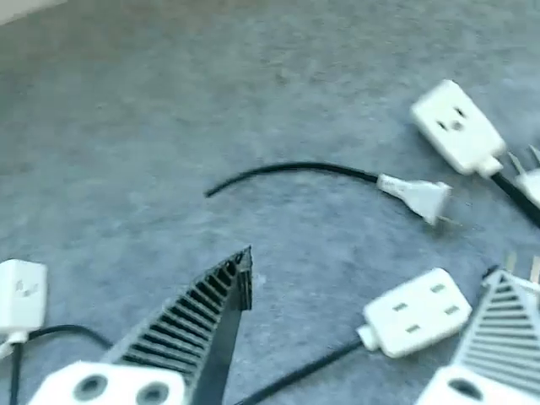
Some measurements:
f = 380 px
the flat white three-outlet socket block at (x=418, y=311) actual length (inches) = 2.2
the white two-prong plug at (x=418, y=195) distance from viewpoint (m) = 0.230
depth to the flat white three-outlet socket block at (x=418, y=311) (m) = 0.194
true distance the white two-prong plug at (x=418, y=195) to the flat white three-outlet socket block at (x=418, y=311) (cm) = 7.2
